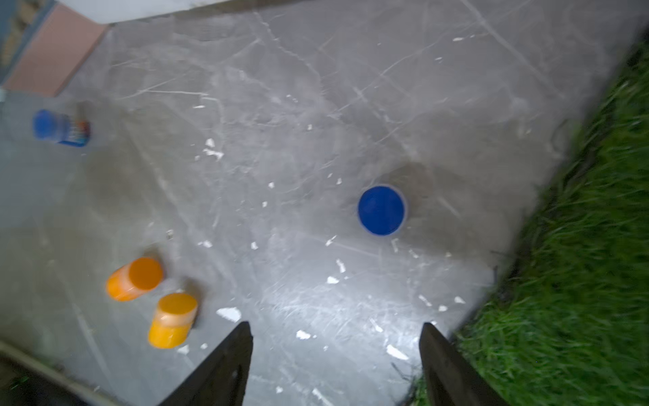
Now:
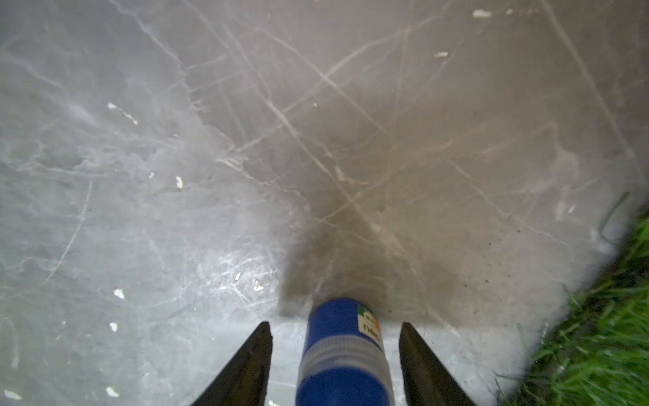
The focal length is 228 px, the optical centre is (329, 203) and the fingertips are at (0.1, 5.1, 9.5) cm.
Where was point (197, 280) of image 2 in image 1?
[309, 177]
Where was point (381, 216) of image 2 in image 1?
[408, 140]
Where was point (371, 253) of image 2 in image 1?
[402, 161]
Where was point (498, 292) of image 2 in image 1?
[486, 187]
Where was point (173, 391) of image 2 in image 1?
[285, 248]
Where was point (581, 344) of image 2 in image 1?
[549, 219]
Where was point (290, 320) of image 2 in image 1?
[354, 203]
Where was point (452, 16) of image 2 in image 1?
[443, 42]
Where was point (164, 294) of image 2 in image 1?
[292, 185]
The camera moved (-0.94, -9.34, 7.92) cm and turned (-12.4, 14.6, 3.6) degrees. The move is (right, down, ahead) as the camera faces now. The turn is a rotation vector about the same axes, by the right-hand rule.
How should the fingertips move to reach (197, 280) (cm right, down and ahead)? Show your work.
Match in image 1: (309, 177)
Lens distortion: small
Without the rotation = (309, 177) rotated by (12.4, -14.6, -3.6) degrees = (241, 125)
Parallax in y = 125 - 280 = -155 px
Pixels from centre = 125 - 203 = -78 px
Depth = (focal length · move down - pixels from centre · move ahead) / parallax = (228 · (-9.34) - (-78) · 7.92) / (-155) = (-2129.52 - (-617.76)) / (-155) = -1511.76 / (-155) = 9.8 cm
Right of the camera ≈ -5.7 cm
Down from the camera ≈ 3.1 cm
From the fingertips = (right, down, depth) - fingertips = (-5.7, 3.1, 9.8) - (0.1, 5.1, 9.5) = (-5.8, -2.0, 0.3) cm
Between the fingers? no
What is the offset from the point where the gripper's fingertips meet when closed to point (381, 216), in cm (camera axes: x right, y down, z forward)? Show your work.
Match in image 1: (408, 140)
Lens distortion: small
Without the rotation = (408, 140) rotated by (12.4, -14.6, -3.6) degrees = (345, 84)
Parallax in y = 84 - 216 = -132 px
Pixels from centre = 84 - 203 = -119 px
Depth = (focal length · move down - pixels from centre · move ahead) / parallax = (228 · (-9.34) - (-119) · 7.92) / (-132) = (-2129.52 - (-942.48)) / (-132) = -1187.04 / (-132) = 9.0 cm
Right of the camera = (x - centre x) · depth / focal length = (381 - 329) · 9.0 / 228 = 2.1 cm
Down from the camera = (y - centre y) · depth / focal length = (216 - 203) · 9.0 / 228 = 0.5 cm
From the fingertips = (right, down, depth) - fingertips = (2.1, 0.5, 9.0) - (0.1, 5.1, 9.5) = (2.0, -4.6, -0.5) cm
Between the fingers? no
